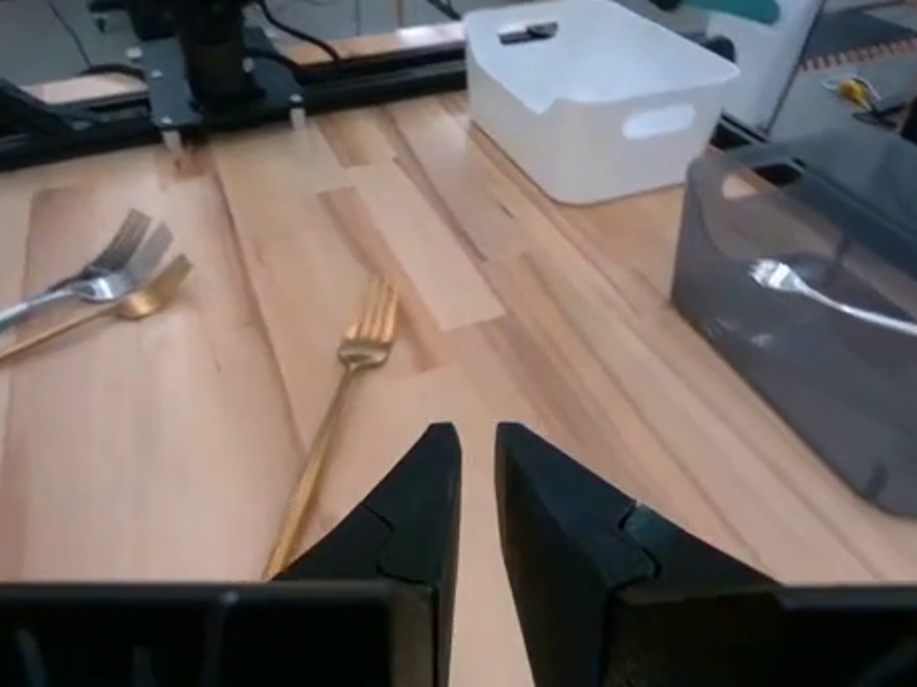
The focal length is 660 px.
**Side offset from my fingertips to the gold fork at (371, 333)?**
3.9 cm left

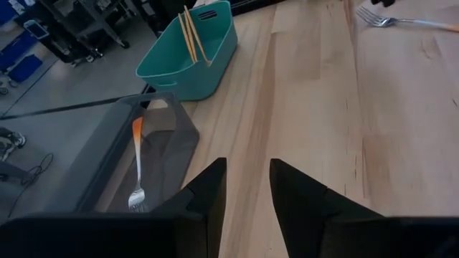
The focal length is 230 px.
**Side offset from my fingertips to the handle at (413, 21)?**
24.8 cm right

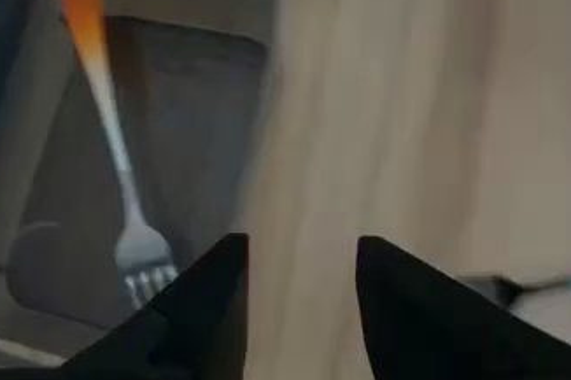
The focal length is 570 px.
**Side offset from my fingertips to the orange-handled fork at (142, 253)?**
6.6 cm left

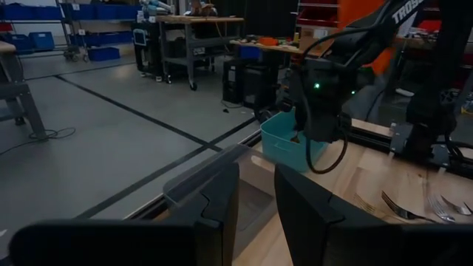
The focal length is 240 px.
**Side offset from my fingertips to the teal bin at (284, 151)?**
8.6 cm right

